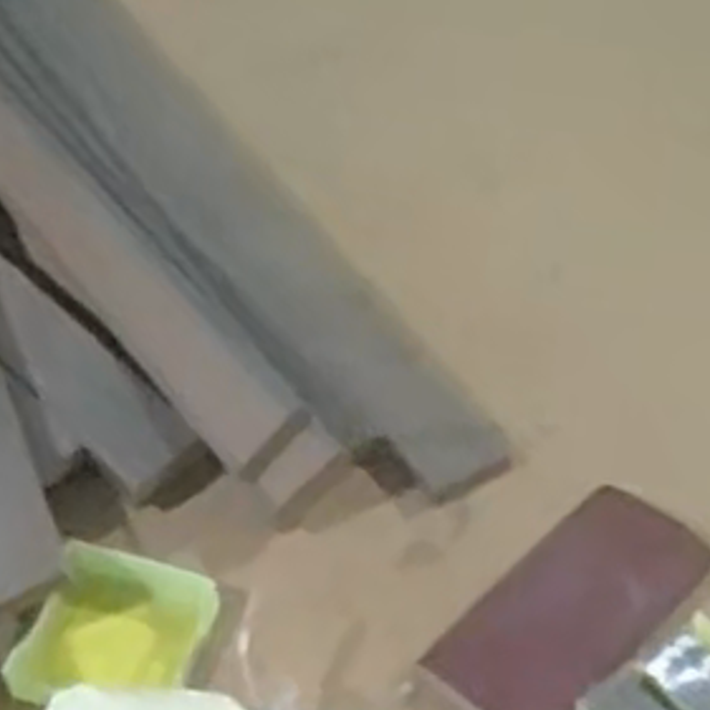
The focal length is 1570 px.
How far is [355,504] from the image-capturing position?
0.668 meters

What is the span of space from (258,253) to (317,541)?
0.541ft

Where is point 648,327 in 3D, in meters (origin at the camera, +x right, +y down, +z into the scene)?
(0.135, -0.013, 0.743)

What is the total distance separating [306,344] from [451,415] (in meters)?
0.072

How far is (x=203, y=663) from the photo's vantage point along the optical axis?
2.023 ft

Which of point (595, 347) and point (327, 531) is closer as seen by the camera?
point (327, 531)

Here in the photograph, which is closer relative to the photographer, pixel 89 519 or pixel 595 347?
pixel 89 519

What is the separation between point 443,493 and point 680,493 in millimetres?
99

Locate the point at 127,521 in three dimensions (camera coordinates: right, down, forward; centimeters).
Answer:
(-9.7, 7.1, 66.5)

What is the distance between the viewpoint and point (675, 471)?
0.688 m

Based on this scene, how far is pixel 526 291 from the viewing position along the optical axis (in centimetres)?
75.5

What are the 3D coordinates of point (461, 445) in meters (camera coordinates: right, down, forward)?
(0.045, 0.039, 0.689)

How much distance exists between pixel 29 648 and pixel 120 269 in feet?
0.649

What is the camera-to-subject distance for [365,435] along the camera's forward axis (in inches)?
27.01

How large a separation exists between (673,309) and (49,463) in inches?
11.81

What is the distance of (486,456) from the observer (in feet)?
2.258

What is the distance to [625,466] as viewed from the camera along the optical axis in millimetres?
691

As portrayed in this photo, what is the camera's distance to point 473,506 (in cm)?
67.6

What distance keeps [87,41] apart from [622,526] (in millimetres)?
412

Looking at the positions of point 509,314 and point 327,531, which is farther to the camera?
point 509,314

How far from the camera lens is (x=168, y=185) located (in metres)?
0.783
